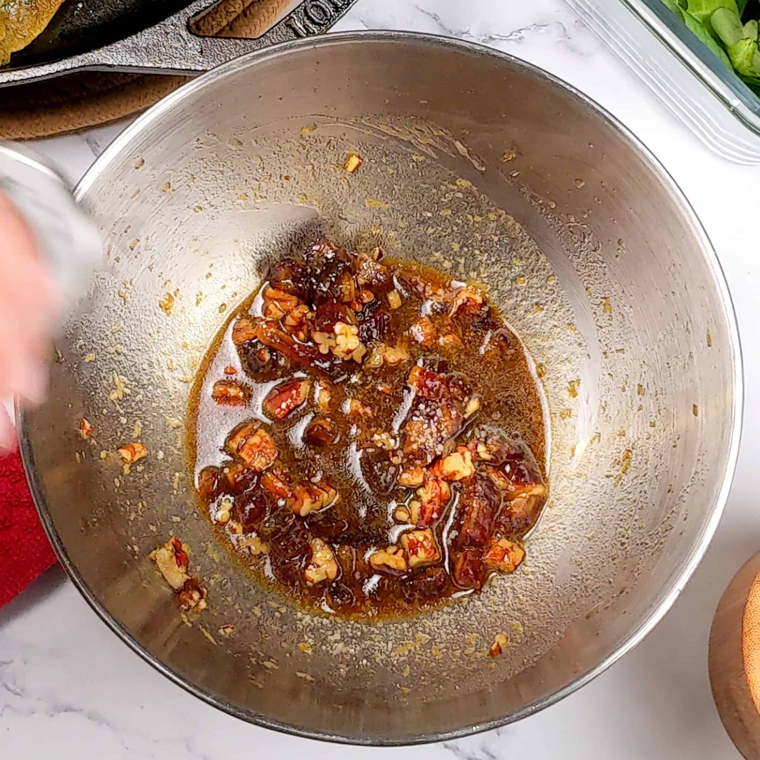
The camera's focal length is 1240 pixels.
- From this photo, how wide is the mixing bowl rim in inches? Round it.
- 8 inches.
- Could you estimate how far the mixing bowl rim is from the camera in inches? Round it.
- 15 inches.
- How much is the width of the stainless steel mixing bowl in inches? Round it.
- 9 inches.
